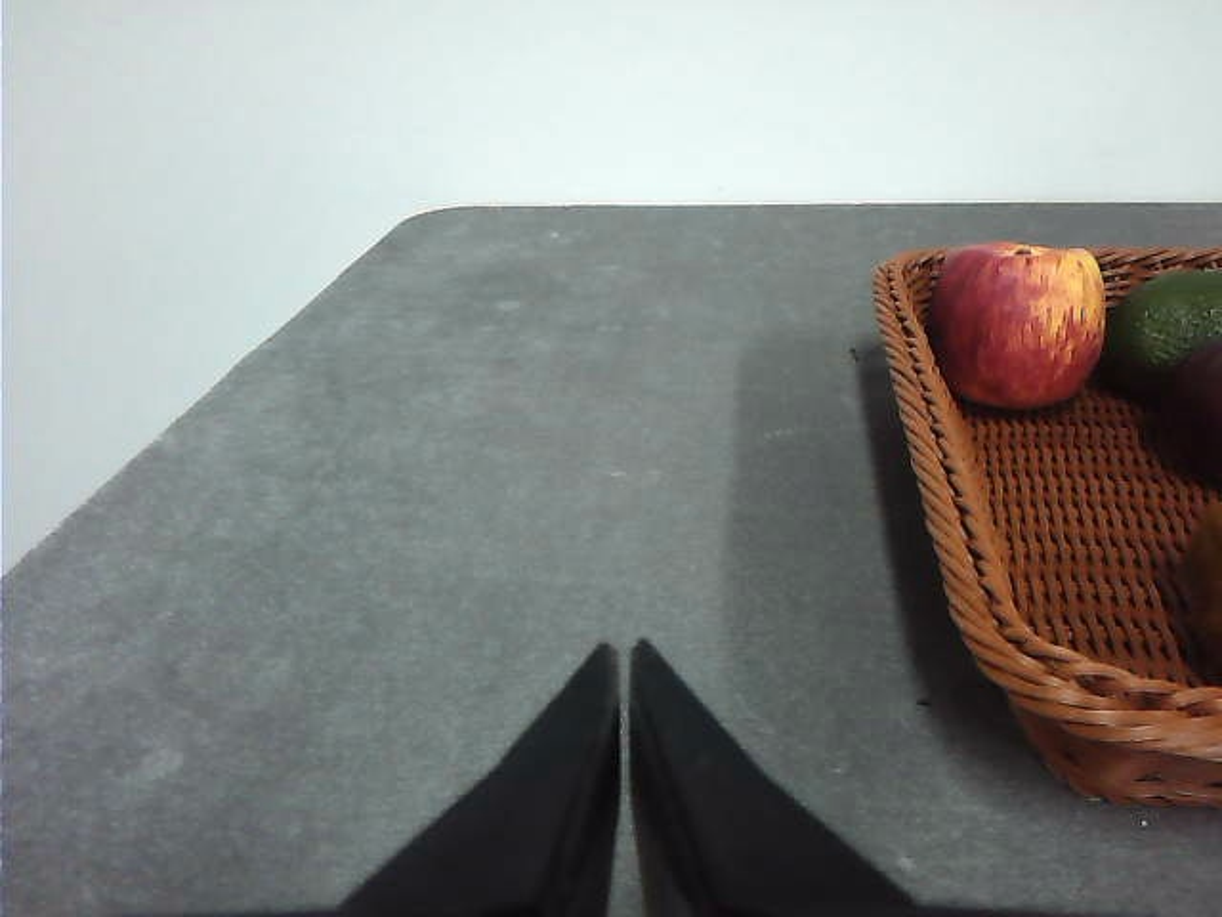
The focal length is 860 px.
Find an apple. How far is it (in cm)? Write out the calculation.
Position in the image: (1016, 310)
Endpoints: (1007, 408), (1023, 244)
Span in pixels = sqrt((1023 - 1007)^2 + (408 - 244)^2) = 165 px
Actual span: about 6.9 cm
Depth = focal length * actual span / span in pixels = 860 * 6.9 / 165 = 36.0 cm
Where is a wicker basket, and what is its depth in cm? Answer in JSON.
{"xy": [1058, 516], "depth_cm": 32.1}
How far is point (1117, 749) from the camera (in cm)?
20.3
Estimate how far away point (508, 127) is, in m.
0.694
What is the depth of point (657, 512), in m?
0.352
